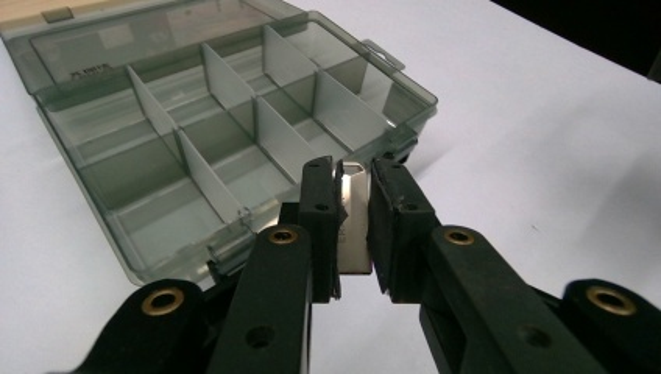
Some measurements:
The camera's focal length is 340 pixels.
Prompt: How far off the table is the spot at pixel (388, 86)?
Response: Around 28 millimeters.

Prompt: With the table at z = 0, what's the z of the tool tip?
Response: Around 84 millimeters.

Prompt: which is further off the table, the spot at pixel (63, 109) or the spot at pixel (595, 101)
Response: The spot at pixel (63, 109).

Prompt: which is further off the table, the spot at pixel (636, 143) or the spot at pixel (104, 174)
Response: The spot at pixel (104, 174).

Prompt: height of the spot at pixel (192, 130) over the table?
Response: Around 35 millimeters.

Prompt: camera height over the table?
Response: Around 173 millimeters.

